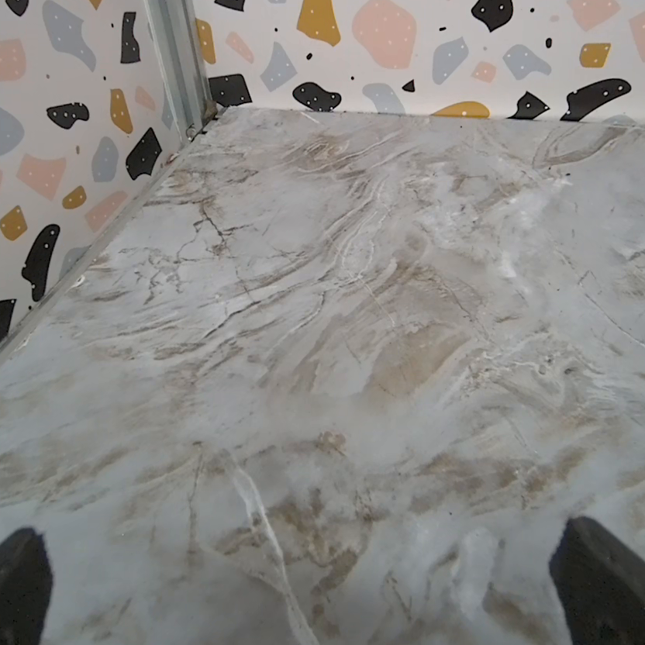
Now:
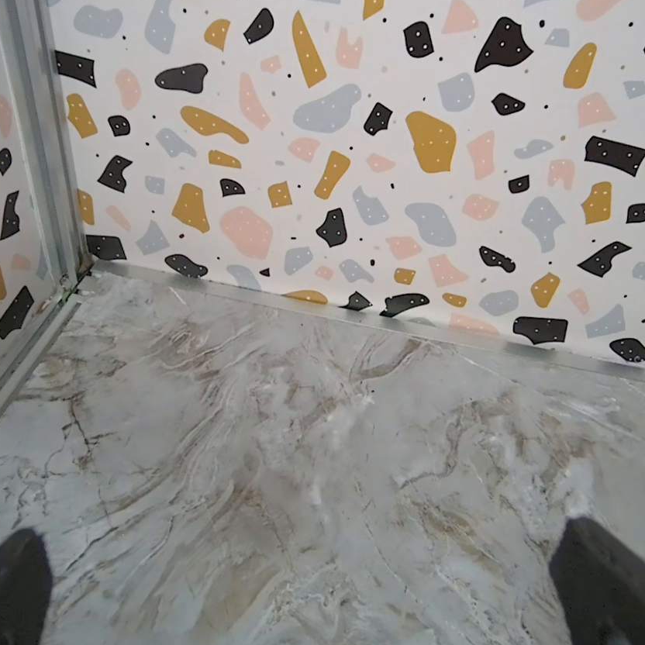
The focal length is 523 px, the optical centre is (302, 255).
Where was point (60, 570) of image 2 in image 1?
[197, 337]
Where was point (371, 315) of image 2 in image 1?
[550, 120]
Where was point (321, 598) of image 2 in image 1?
[534, 366]
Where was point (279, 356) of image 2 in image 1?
[437, 154]
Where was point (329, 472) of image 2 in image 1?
[521, 248]
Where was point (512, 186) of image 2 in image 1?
out of view
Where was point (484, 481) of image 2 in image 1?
out of view
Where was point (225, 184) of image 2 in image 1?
out of view
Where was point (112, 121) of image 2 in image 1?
out of view
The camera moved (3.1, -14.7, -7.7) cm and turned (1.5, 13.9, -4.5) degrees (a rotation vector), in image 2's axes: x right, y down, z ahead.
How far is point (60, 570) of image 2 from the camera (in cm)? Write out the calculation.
Same point in image 1: (197, 337)
Lens distortion: small, but non-square pixels can throw off triangulation
Estimated depth ≈ 33.7 cm
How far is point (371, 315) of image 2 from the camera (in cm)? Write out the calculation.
Same point in image 1: (550, 120)
Lens distortion: small, but non-square pixels can throw off triangulation
Estimated depth ≈ 57.2 cm
